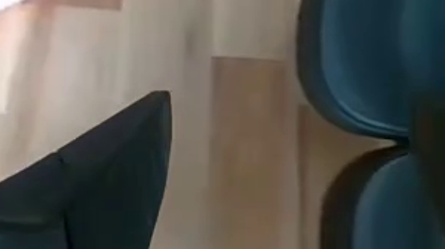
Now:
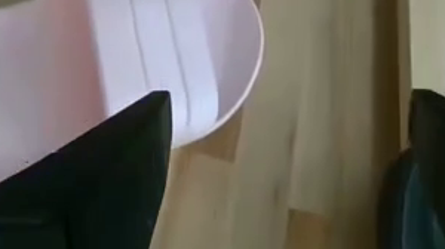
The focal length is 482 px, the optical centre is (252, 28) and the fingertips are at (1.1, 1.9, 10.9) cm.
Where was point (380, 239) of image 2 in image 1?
[300, 64]
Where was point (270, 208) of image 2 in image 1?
[184, 59]
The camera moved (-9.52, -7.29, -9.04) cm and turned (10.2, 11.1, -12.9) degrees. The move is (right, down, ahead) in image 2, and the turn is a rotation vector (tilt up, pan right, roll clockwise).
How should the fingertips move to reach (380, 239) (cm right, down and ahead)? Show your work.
Same point in image 1: (300, 64)
Lens distortion: small
With the camera's turn undone = (300, 64) rotated by (-10.2, -11.1, 12.9) degrees = (187, 152)
Disparity in x = 187 − 380 = -193 px
Pixels from centre = 187 − 252 = -65 px
Depth = (focal length × move right − pixels from centre × move ahead) / disparity = (482 × (-9.52) − (-65) × (-9.04)) / (-193) = (-4588.64 − 587.6) / (-193) = -5176.24 / (-193) = 26.8 cm
Right of the camera = (x − centre x) × depth / focal length = (380 − 252) × 26.8 / 482 = 7.1 cm
Down from the camera = (y − centre y) × depth / focal length = (239 − 28) × 26.8 / 482 = 11.7 cm
From the fingertips = (right, down, depth) − fingertips = (7.1, 11.7, 26.8) − (1.1, 1.9, 10.9) = (6.0, 9.8, 15.9) cm
Between the fingers? no
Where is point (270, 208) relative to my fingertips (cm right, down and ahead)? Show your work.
Same point in image 1: (184, 59)
Lens distortion: small
With the camera's turn undone = (184, 59) rotated by (-10.2, -11.1, 12.9) degrees = (66, 122)
Disparity in x = 66 − 270 = -204 px
Pixels from centre = 66 − 252 = -186 px
Depth = (focal length × move right − pixels from centre × move ahead) / disparity = (482 × (-9.52) − (-186) × (-9.04)) / (-204) = (-4588.64 − 1681.44) / (-204) = -6270.08 / (-204) = 30.7 cm
Right of the camera = (x − centre x) × depth / focal length = (270 − 252) × 30.7 / 482 = 1.1 cm
Down from the camera = (y − centre y) × depth / focal length = (208 − 28) × 30.7 / 482 = 11.5 cm
From the fingertips = (right, down, depth) − fingertips = (1.1, 11.5, 30.7) − (1.1, 1.9, 10.9) = (0.0, 9.6, 19.8) cm
Between the fingers? no
